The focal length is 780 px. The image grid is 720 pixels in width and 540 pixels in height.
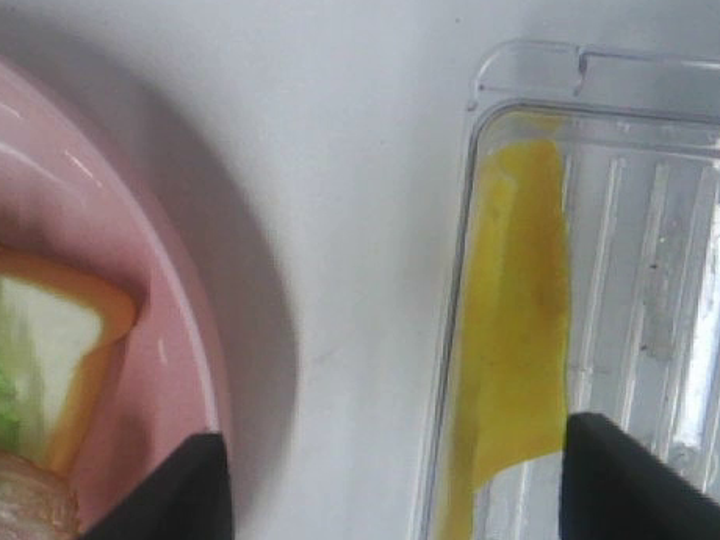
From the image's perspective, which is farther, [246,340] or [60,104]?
[246,340]

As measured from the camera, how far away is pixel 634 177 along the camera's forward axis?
0.616 feet

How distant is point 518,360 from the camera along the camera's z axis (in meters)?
0.186

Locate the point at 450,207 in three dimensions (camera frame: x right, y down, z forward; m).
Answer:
(0.023, -0.016, 0.195)

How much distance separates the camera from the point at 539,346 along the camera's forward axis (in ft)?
0.616

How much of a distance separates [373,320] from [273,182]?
0.144ft

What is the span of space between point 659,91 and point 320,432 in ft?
0.398

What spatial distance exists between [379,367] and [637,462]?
110 millimetres

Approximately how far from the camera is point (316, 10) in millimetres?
192

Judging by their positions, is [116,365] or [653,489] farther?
[116,365]

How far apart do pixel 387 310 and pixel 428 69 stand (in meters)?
0.061

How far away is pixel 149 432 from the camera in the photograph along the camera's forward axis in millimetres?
211

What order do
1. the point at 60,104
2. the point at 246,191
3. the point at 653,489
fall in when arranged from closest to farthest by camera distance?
the point at 653,489, the point at 60,104, the point at 246,191

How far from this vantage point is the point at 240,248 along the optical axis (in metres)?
0.205

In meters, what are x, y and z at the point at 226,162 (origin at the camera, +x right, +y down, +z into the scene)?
(-0.034, -0.028, 0.201)

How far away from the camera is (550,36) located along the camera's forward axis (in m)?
0.185

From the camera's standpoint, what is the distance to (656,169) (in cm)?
18.7

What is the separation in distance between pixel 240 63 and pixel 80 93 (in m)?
0.042

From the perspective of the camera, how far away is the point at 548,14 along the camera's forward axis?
0.605ft

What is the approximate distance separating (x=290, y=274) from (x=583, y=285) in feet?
0.244

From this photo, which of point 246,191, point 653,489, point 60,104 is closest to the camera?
point 653,489

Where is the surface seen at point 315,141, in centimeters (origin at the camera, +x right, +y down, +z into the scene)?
(-1.1, -3.2, 19.7)

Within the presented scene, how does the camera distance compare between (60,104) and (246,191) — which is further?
(246,191)
